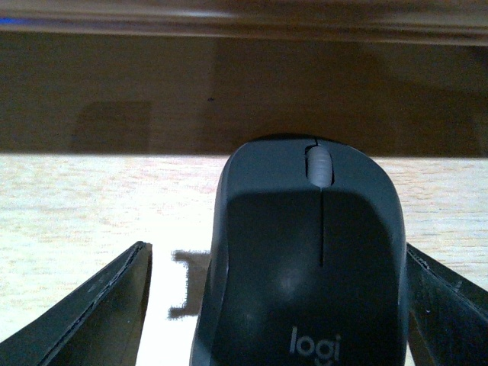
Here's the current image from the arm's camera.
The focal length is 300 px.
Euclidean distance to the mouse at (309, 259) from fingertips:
0.8 inches
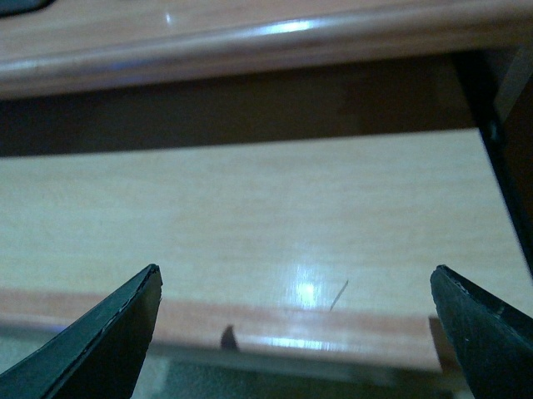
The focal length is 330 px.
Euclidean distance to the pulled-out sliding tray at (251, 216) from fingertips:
3.6 inches
